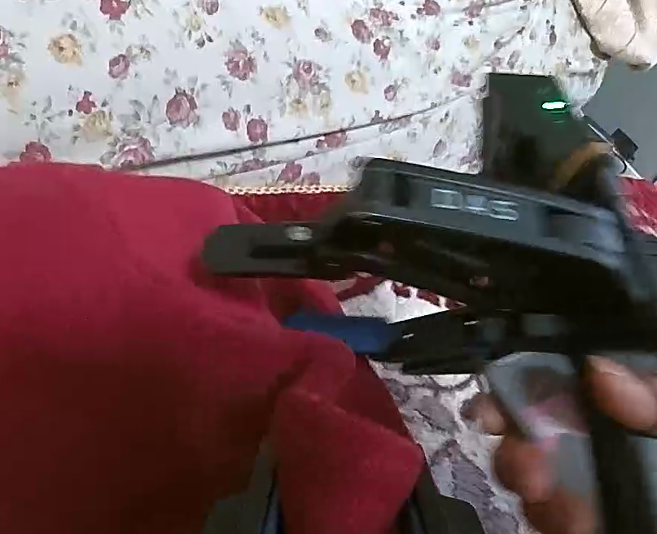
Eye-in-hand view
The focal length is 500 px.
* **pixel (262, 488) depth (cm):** 8.9
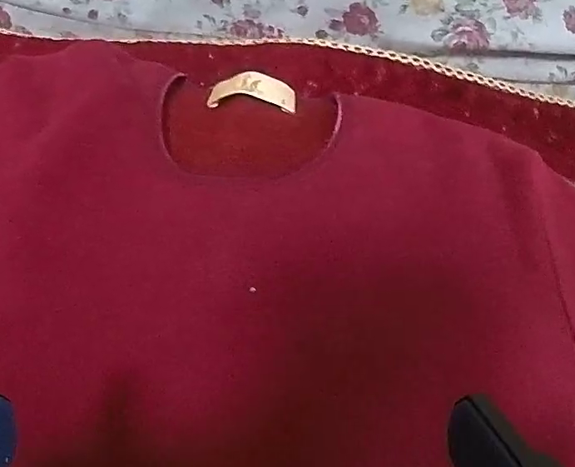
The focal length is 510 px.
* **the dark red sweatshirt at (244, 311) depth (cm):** 17.7
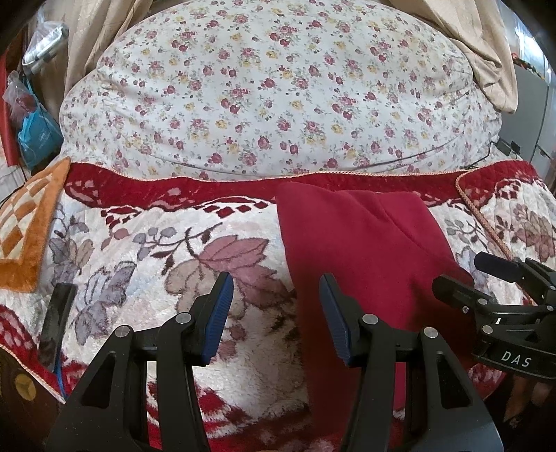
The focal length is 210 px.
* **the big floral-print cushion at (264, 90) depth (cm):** 40.3
